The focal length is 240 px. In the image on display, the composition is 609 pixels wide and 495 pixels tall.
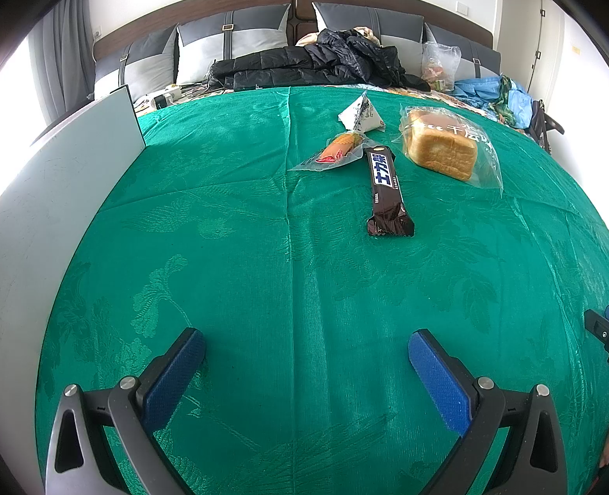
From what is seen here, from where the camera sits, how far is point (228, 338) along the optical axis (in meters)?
0.110

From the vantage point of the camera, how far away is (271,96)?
0.355 metres

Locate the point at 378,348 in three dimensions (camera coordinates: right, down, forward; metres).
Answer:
(0.037, 0.049, 0.106)

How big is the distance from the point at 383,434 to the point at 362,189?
0.166m

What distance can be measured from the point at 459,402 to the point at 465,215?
163 mm

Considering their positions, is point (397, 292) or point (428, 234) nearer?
point (397, 292)

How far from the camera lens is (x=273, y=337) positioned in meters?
0.111

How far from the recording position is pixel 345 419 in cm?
8.5

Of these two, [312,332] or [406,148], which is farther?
[406,148]

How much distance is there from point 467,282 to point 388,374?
82mm

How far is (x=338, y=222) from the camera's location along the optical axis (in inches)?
6.29

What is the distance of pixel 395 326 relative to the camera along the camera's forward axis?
113 mm

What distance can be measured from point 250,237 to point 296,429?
114mm

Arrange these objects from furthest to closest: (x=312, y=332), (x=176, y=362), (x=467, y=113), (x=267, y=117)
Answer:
(x=467, y=113) > (x=267, y=117) > (x=312, y=332) > (x=176, y=362)

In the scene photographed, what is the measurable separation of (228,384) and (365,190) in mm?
162

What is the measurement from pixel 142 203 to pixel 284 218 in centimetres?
13.6

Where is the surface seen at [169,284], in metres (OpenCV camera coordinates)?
(-0.082, 0.021, 0.129)

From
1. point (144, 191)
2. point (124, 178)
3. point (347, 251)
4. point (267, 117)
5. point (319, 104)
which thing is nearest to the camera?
point (347, 251)

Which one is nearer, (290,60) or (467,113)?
(467,113)

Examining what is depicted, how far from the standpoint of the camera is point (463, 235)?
0.506ft

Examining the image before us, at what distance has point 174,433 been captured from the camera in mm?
76

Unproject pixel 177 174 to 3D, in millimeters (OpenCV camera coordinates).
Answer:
(-125, -74, 206)

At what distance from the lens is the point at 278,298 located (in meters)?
0.125
